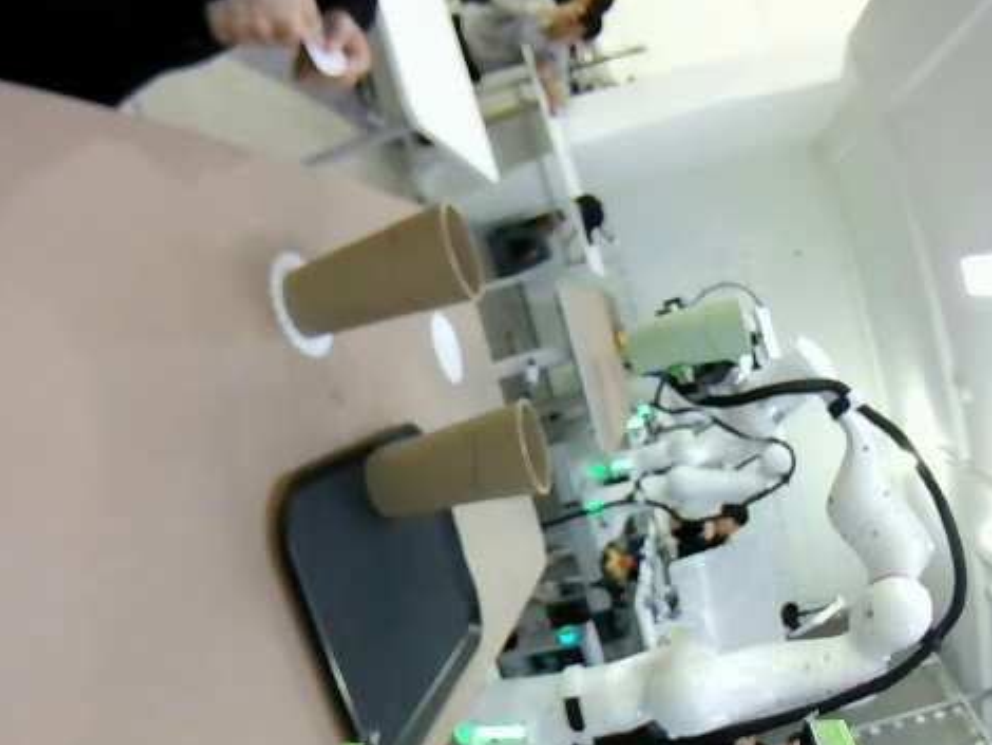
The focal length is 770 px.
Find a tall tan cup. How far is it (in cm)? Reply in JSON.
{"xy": [421, 264], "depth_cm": 59.0}
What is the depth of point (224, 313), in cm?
54.3
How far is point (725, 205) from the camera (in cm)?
502.3
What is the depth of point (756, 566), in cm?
278.8
